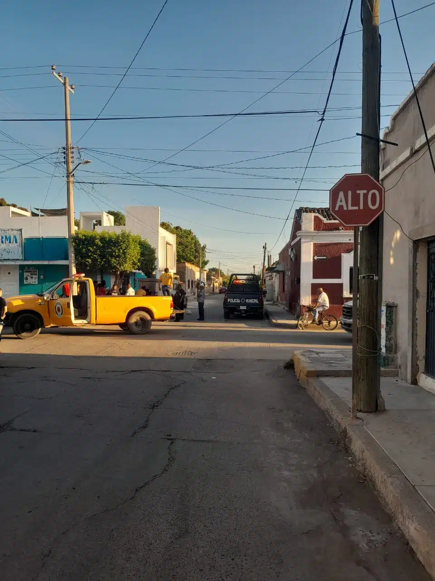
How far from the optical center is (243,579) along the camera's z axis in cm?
274

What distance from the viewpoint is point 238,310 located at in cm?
2336

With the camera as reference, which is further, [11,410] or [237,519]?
[11,410]

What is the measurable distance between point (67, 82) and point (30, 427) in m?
20.7

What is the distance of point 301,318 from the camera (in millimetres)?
19109

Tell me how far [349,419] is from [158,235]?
39127 millimetres

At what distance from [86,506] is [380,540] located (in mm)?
2174

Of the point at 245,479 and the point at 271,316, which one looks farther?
the point at 271,316

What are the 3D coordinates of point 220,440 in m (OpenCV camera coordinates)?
(0.03, 1.70, 5.29)

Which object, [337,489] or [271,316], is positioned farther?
[271,316]

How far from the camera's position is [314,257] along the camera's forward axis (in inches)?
853

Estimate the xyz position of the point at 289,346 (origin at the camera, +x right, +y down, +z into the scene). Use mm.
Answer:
(2092, 1617, 13562)

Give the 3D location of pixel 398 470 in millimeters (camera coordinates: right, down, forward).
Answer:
(1515, 1508, 3898)

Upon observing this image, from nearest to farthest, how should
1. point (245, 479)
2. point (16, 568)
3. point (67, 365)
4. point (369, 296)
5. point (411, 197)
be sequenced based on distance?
point (16, 568), point (245, 479), point (369, 296), point (411, 197), point (67, 365)

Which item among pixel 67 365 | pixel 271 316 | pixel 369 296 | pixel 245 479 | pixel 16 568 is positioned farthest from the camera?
pixel 271 316

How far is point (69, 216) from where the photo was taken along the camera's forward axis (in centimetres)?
2191

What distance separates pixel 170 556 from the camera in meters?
2.97

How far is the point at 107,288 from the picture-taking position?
33.5 meters

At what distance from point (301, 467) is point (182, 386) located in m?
3.90

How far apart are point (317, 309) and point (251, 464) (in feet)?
48.8

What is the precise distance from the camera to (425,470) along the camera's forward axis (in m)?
3.96

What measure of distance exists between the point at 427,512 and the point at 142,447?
9.37 ft

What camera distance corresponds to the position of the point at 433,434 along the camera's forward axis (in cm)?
491
